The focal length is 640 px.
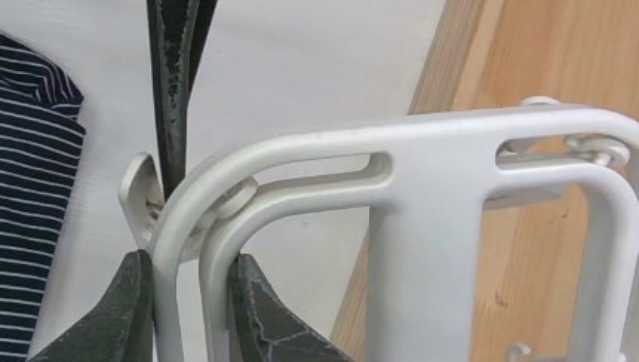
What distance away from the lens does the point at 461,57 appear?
435 mm

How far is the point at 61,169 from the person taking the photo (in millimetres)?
329

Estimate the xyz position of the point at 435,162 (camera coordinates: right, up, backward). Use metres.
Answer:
(0.025, 0.004, -0.151)

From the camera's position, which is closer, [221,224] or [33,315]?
[221,224]

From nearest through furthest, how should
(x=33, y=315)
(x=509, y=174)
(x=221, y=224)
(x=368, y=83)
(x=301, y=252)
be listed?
(x=221, y=224) → (x=509, y=174) → (x=33, y=315) → (x=301, y=252) → (x=368, y=83)

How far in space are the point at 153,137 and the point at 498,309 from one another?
249 mm

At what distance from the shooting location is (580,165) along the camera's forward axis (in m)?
0.165

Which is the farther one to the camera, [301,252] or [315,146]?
[301,252]

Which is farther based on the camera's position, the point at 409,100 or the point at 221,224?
the point at 409,100

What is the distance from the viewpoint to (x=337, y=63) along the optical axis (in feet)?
1.470

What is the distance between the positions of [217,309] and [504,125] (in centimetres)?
7.7

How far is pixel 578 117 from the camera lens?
0.160m

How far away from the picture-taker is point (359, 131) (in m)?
0.143

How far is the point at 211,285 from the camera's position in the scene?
138 mm

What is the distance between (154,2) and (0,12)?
26.2 cm

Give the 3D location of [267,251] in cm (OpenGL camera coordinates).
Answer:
(-3.2, -4.2, -38.5)

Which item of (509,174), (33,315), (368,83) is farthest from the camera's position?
(368,83)

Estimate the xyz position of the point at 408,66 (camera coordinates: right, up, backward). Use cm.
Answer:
(6.1, 8.2, -47.6)

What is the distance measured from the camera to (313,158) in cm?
14.1

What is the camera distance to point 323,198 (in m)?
0.144

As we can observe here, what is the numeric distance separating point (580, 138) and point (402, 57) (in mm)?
319

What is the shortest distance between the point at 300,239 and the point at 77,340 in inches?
12.23
